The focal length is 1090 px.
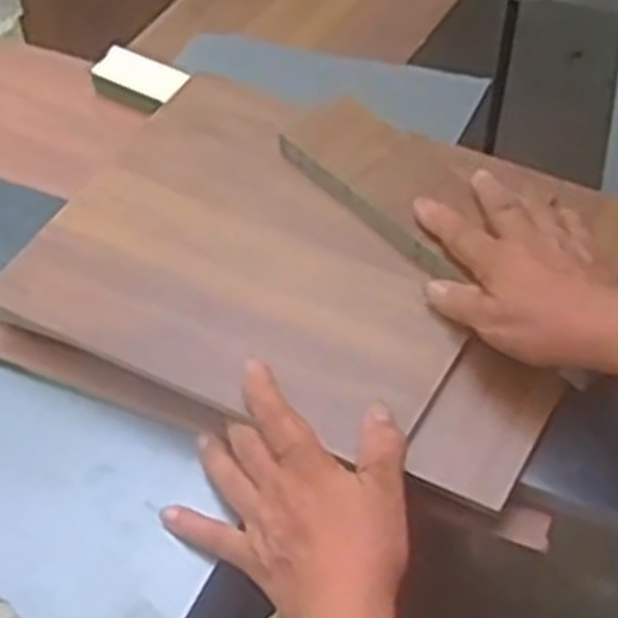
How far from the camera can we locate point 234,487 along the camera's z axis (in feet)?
1.958

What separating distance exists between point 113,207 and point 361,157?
6.34 inches

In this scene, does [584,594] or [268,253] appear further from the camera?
[584,594]

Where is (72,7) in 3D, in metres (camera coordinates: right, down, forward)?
(-0.305, -0.389, 1.454)

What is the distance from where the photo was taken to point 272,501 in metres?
0.568

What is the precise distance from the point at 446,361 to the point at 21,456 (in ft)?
0.833

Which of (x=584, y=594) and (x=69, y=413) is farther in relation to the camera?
(x=584, y=594)

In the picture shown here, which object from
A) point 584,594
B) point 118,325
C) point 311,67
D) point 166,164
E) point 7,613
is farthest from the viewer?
point 584,594

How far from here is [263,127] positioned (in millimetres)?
755

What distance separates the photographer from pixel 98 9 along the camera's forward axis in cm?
144.8

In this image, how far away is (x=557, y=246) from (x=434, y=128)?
0.898 feet

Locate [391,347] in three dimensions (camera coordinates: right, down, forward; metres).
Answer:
(0.048, 0.022, 0.627)

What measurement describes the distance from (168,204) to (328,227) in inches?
4.19

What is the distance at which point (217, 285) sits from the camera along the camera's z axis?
0.665 m

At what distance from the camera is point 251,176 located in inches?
28.61

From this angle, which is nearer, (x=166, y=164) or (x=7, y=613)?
(x=7, y=613)

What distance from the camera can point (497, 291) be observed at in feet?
1.923

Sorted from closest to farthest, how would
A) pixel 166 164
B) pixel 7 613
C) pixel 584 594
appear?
pixel 7 613, pixel 166 164, pixel 584 594

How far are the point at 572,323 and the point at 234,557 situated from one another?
0.215m

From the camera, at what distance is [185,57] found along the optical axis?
85.3cm

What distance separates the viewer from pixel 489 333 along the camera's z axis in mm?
588

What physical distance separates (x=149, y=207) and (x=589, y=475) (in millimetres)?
322

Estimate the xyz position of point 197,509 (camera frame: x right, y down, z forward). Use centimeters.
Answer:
(-6.2, 11.2, 60.7)
